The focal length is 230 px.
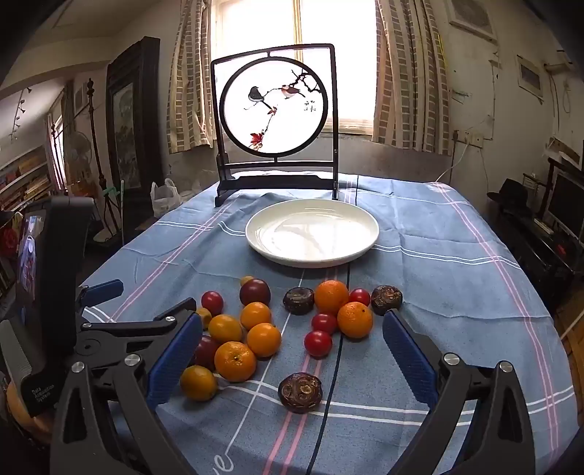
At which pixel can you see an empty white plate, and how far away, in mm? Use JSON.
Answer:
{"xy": [312, 233], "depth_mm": 449}

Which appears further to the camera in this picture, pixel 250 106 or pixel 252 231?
pixel 250 106

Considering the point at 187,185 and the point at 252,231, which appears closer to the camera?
the point at 252,231

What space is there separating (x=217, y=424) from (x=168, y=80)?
6.218ft

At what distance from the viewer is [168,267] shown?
1.255 ft

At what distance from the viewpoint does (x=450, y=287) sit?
297mm

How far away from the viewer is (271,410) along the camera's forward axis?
17.4 centimetres

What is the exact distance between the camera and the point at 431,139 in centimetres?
86.5

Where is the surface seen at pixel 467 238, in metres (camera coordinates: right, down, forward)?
(0.403, -0.025, 0.405)

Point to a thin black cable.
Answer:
(330,395)

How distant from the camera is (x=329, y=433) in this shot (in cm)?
14.9

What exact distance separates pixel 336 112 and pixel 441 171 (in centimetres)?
92.2

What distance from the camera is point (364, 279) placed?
32.8 cm

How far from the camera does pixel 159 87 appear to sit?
113.8 cm

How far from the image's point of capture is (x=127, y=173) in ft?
4.54

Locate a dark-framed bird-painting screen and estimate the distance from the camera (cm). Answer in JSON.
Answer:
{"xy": [276, 121], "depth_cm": 54.3}

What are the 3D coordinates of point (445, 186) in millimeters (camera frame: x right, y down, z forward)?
(573, -237, 686)

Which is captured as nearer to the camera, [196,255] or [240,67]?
[196,255]

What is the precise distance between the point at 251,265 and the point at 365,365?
0.25 meters

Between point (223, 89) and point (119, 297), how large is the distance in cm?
57.3
